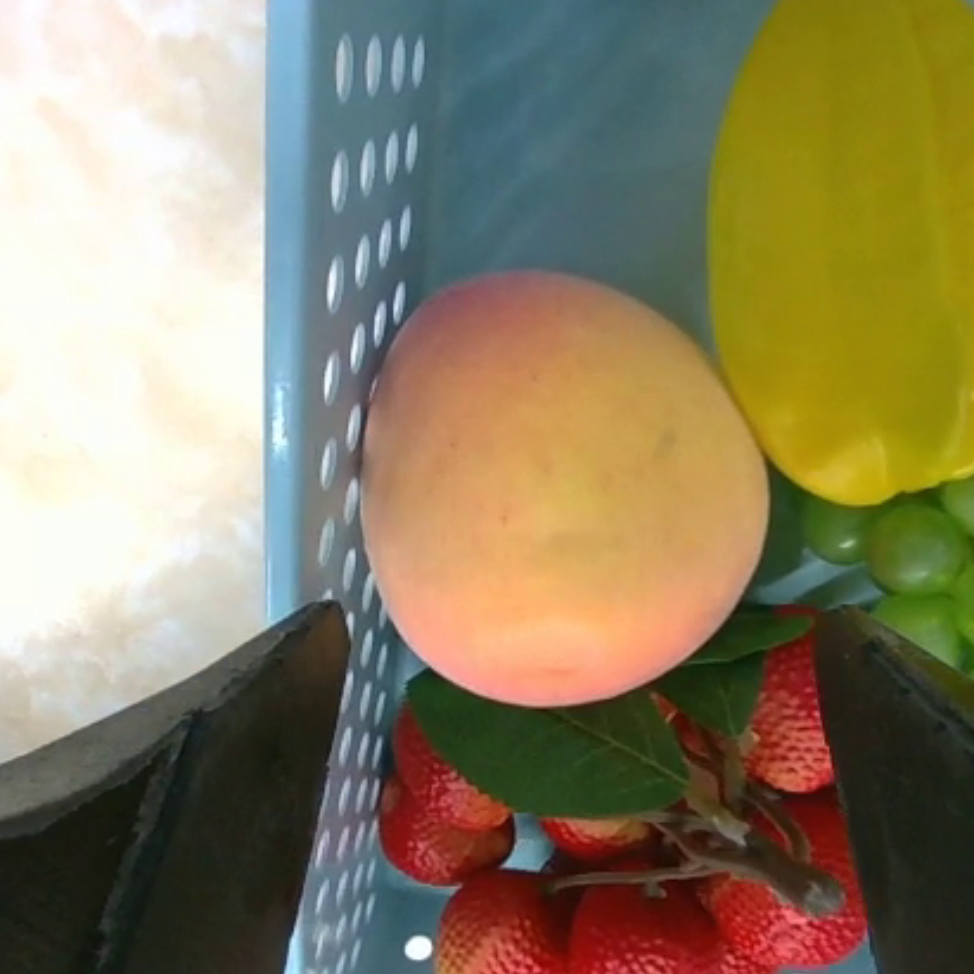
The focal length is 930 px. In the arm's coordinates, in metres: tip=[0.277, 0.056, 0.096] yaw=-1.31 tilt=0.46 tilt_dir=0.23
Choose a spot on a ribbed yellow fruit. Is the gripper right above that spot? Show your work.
Ribbed yellow fruit: at (887, 212)
Going straight down, the gripper lands at: (581, 629)
Offset right in the image ≈ 0.052 m
Offset up in the image ≈ 0.061 m
Image right, in the arm's axes = (cos(yaw), sin(yaw)) = (cos(-1.31), sin(-1.31)) = (0.258, -0.966)
Image up, in the arm's axes = (-sin(yaw), cos(yaw)) = (0.966, 0.258)
Move = offset right × image right + offset up × image up = 0.052 × (0.258, -0.966) + 0.061 × (0.966, 0.258) = (0.072, -0.034) m
New position = tip + move = (0.277, 0.056) + (0.072, -0.034) = (0.349, 0.022) m
Length of the move = √(0.072² + (-0.034)²) = 0.080 m
Lined up (within 0.02 m)? 0.080 ≥ 0.02, so no
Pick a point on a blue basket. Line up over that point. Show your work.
Blue basket: at (494, 105)
Going straight down, the gripper lands at: (581, 629)
Offset right in the image ≈ -0.016 m
Offset up in the image ≈ 0.078 m
Image right, in the arm's axes = (cos(yaw), sin(yaw)) = (cos(-1.31), sin(-1.31)) = (0.258, -0.966)
Image up, in the arm's axes = (-sin(yaw), cos(yaw)) = (0.966, 0.258)
Move = offset right × image right + offset up × image up = -0.016 × (0.258, -0.966) + 0.078 × (0.966, 0.258) = (0.071, 0.036) m
New position = tip + move = (0.277, 0.056) + (0.071, 0.036) = (0.348, 0.092) m
Length of the move = √(0.071² + 0.036²) = 0.080 m
Lined up before the move (within 0.02 m)? 0.080 ≥ 0.02, so no
